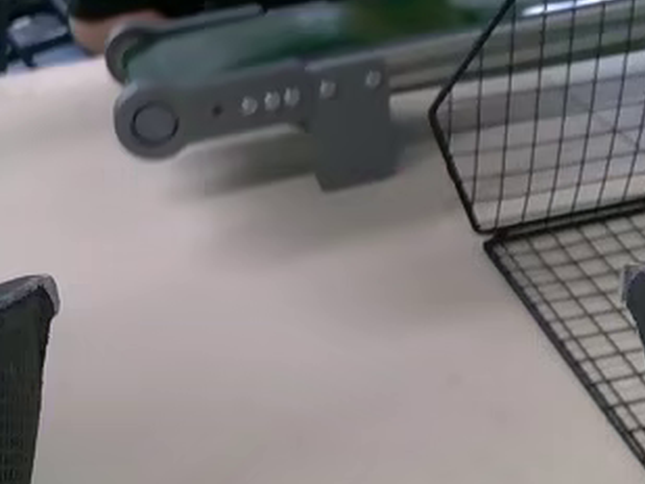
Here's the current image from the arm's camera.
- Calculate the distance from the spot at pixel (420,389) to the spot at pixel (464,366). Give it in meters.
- 0.021 meters
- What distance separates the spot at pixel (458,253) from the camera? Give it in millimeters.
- 389 millimeters
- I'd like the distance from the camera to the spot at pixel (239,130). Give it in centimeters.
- 43.8 centimeters
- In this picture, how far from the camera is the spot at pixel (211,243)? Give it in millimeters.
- 421 millimeters
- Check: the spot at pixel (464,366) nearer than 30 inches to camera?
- yes
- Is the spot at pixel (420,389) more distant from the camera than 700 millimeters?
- no
